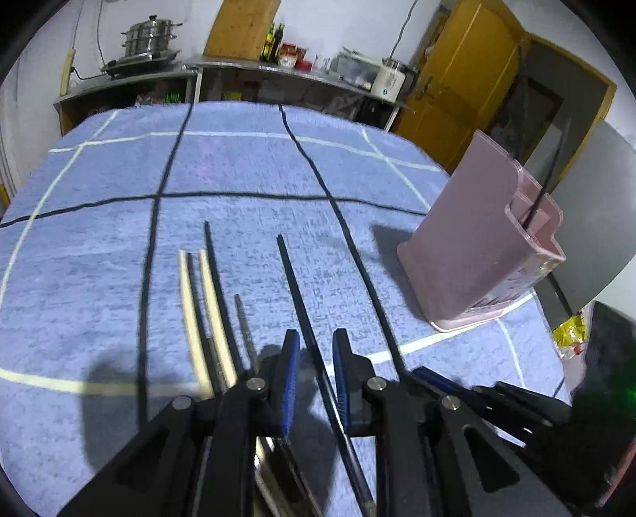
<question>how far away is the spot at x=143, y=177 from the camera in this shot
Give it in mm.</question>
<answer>184 mm</answer>
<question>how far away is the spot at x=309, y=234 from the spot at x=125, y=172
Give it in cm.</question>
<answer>20.4 cm</answer>
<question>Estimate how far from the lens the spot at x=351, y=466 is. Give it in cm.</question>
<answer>10.5 cm</answer>
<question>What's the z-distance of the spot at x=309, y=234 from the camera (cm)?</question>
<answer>20.1 cm</answer>
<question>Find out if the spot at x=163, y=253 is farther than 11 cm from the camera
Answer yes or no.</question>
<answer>yes</answer>
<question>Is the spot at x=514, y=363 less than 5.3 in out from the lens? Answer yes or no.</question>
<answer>no</answer>
